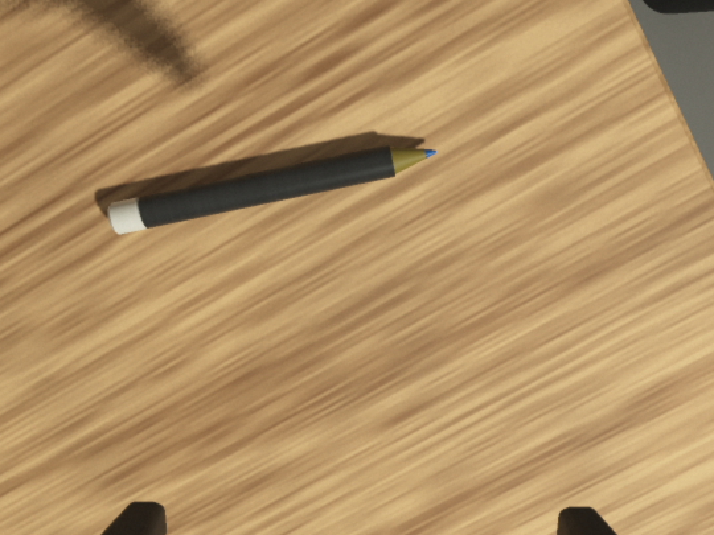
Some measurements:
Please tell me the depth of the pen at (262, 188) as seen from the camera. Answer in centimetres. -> roughly 21.0 centimetres
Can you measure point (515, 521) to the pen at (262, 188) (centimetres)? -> roughly 13.2 centimetres
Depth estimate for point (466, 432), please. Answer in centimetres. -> roughly 24.0 centimetres
